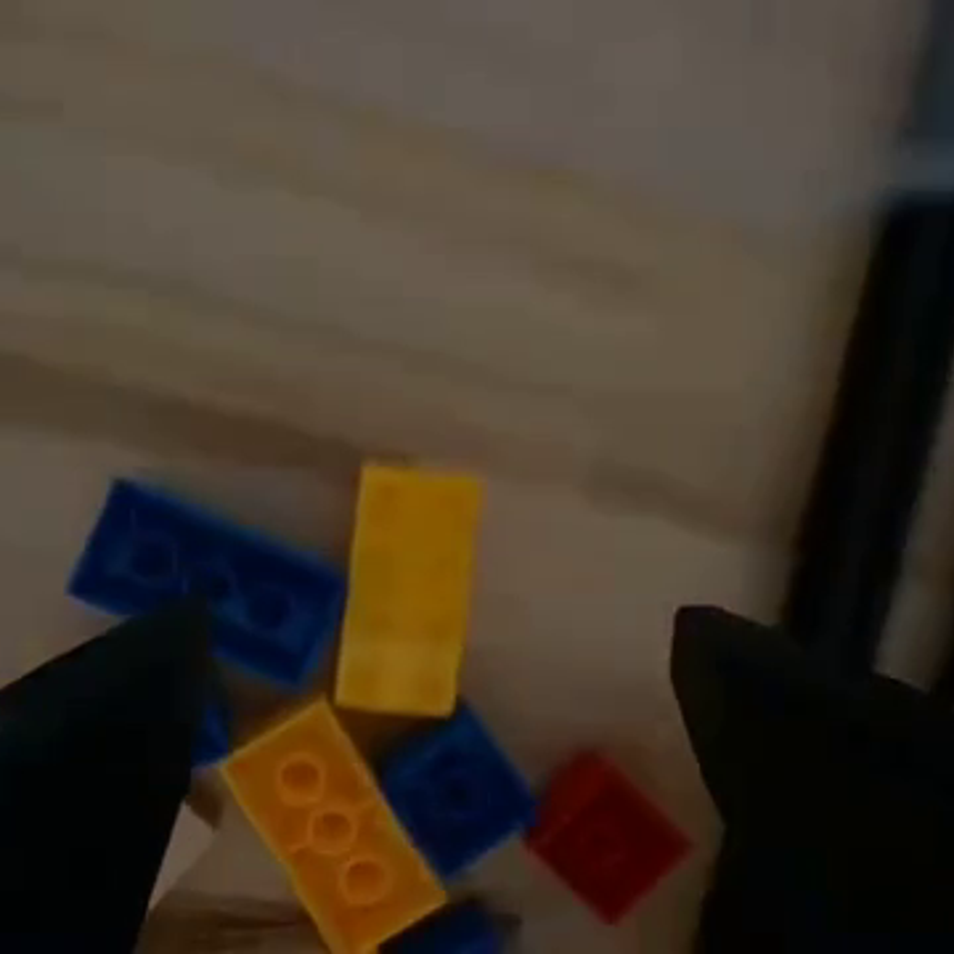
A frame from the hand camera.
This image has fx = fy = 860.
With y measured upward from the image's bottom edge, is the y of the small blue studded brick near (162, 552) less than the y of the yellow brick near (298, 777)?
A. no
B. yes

A. no

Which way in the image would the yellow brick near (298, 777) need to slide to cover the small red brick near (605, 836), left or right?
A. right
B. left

A. right

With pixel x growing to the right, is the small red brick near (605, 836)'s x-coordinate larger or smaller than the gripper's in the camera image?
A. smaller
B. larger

B. larger

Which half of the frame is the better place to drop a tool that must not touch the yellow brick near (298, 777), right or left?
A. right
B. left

A. right

